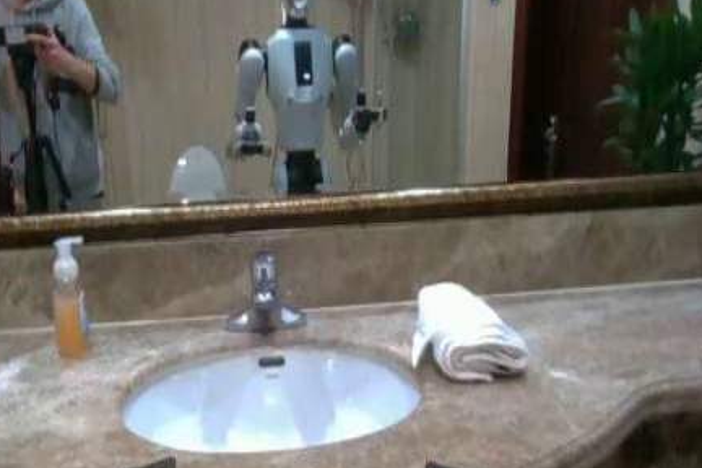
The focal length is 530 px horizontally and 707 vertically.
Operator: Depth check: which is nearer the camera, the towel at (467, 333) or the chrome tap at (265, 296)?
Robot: the towel
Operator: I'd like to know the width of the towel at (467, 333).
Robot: approximately 146 mm
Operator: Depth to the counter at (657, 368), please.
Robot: approximately 707 mm
